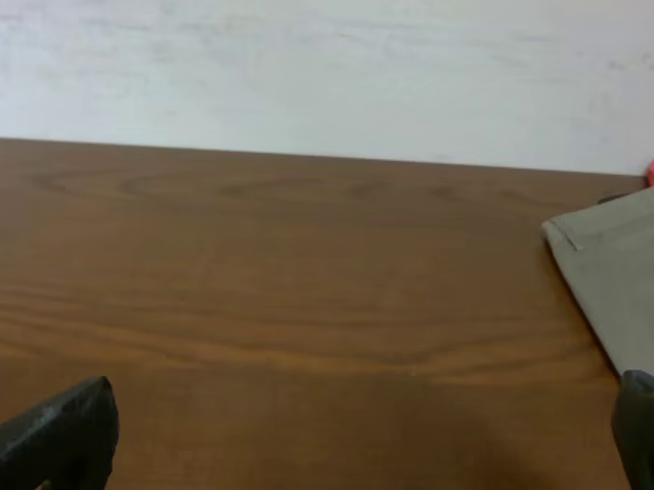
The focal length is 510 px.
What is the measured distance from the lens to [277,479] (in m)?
0.262

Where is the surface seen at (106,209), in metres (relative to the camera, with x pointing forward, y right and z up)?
(0.492, -0.207, 0.034)

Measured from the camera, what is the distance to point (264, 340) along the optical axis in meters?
0.347

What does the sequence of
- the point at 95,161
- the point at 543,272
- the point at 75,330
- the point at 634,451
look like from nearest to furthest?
the point at 634,451 → the point at 75,330 → the point at 543,272 → the point at 95,161

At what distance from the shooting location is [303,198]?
1.706ft

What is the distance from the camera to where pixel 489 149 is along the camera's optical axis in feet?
1.940

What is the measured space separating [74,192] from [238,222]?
0.175 meters

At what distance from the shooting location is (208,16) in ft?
1.756

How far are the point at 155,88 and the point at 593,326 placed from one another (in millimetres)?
507

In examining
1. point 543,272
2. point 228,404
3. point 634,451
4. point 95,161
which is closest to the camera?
point 634,451

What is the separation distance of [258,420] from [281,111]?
387 mm

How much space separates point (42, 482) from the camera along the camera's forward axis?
0.081 m

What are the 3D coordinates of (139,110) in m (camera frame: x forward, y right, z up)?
(0.597, -0.216, 0.157)

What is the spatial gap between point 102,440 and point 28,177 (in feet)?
1.747

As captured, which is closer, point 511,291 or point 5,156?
point 511,291

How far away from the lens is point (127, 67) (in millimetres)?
571

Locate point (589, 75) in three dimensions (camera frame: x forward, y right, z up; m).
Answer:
(0.538, 0.292, 0.189)

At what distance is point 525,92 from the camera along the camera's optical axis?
552mm

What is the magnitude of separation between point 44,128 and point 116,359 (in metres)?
0.409

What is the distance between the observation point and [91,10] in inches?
21.33

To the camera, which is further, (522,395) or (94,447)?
(522,395)

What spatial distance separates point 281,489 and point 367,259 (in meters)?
0.212

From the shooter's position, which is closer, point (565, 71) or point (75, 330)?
point (75, 330)
